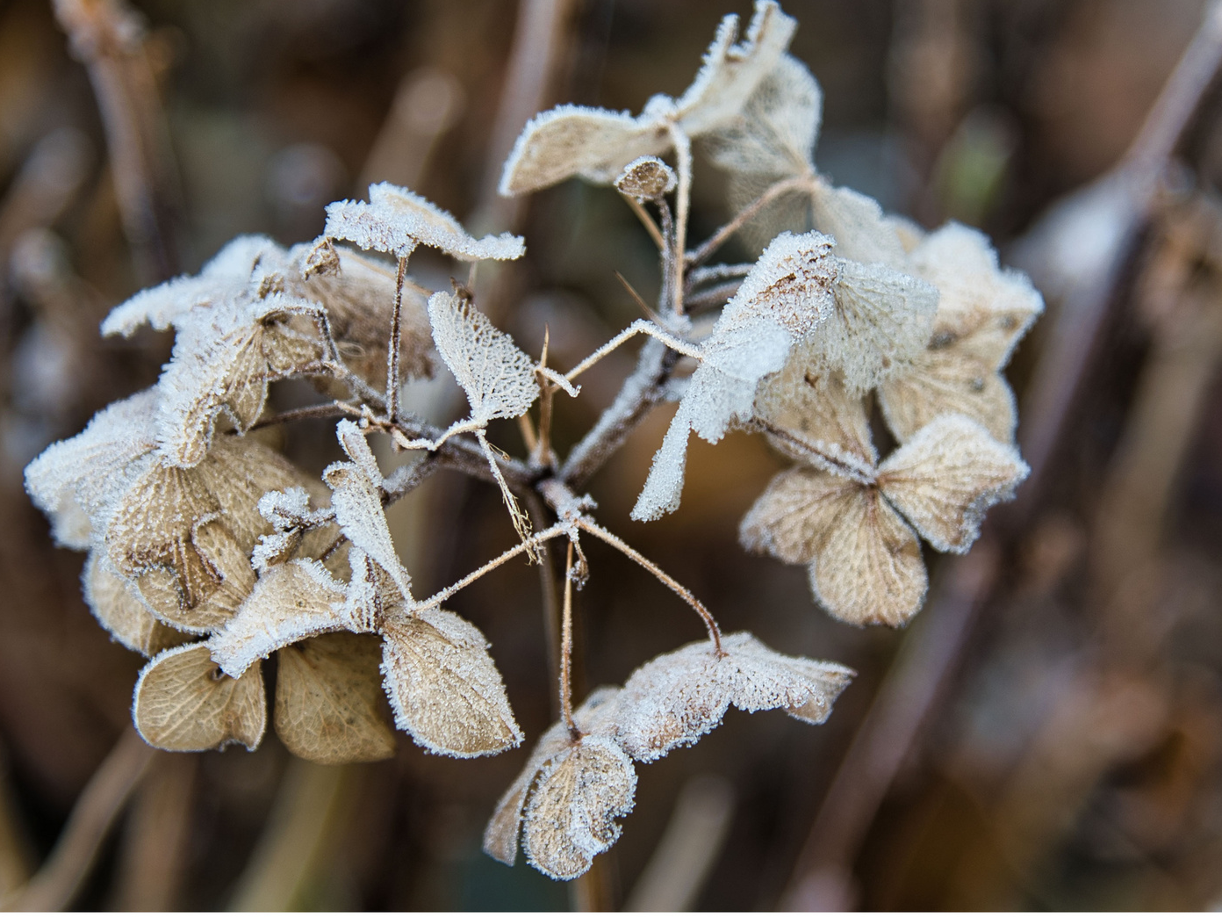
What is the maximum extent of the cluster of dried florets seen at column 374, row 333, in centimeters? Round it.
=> It's 10cm long.
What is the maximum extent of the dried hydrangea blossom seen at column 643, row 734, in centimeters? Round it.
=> It's 4cm long.
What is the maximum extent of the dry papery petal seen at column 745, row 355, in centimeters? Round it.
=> It's 3cm long.
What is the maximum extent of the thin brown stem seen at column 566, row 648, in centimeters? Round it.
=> It's 2cm long.
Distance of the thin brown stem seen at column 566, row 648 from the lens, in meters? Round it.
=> I'd estimate 0.12m.
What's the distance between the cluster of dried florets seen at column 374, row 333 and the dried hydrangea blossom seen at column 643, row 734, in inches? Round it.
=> Best guess: 2in.
